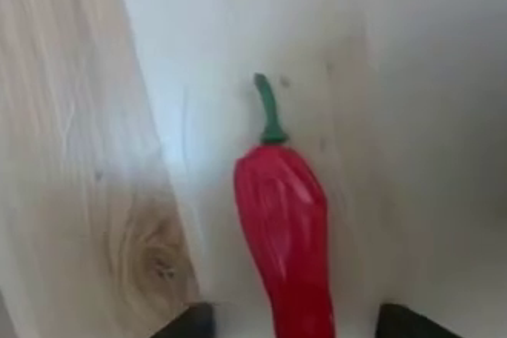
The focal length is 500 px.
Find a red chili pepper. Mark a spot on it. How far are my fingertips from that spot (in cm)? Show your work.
Where the fingertips would meet: pixel (300, 330), depth ≈ 11.0 cm
Red chili pepper: pixel (286, 275), depth ≈ 9.4 cm
Ahead = object depth − fingertip depth = 9.4 − 11.0 = -1.6 cm
Right of the fingertips ≈ -0.4 cm
Down from the fingertips ≈ -1.3 cm
Total distance = √(ahead² + right² + down²) = √((-1.6)² + (-0.4)² + (-1.3)²) = 2.1 cm
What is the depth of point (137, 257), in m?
0.103
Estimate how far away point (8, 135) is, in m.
0.098
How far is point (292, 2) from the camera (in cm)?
9.0
